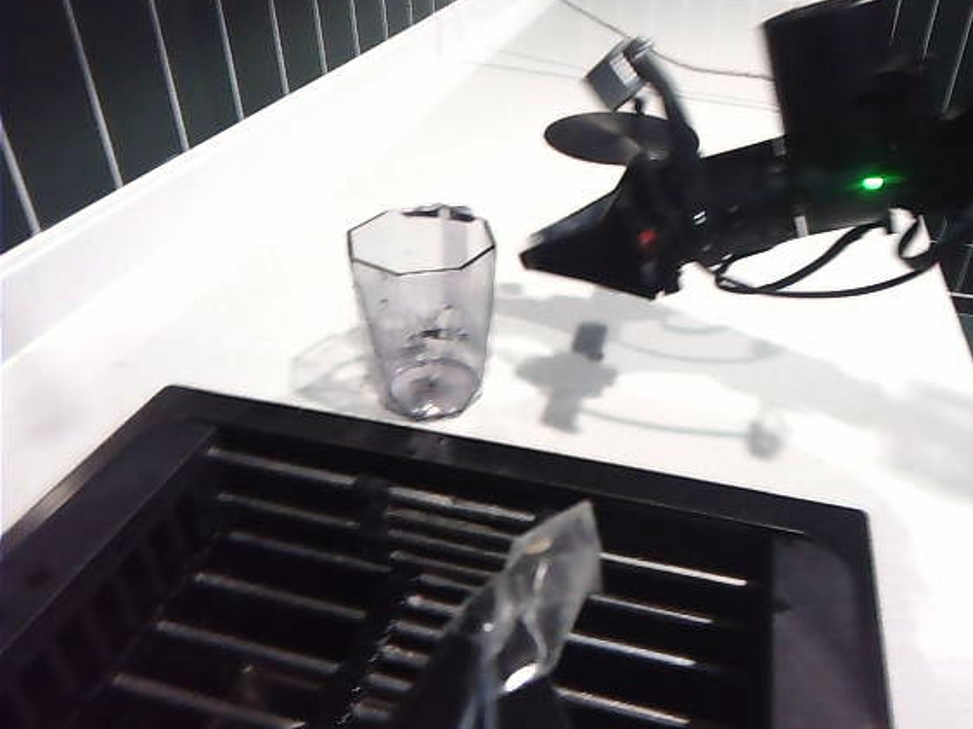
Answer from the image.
length of the mug at pixel (425, 312) ... 4.8 inches
width across the mug at pixel (425, 312) ... 2.7 inches
the mug at pixel (425, 312) → the sink at pixel (814, 593) length ... 9.1 inches
closer to viewer the mug at pixel (425, 312) vs the smooth white counter at pixel (831, 400) ... the mug
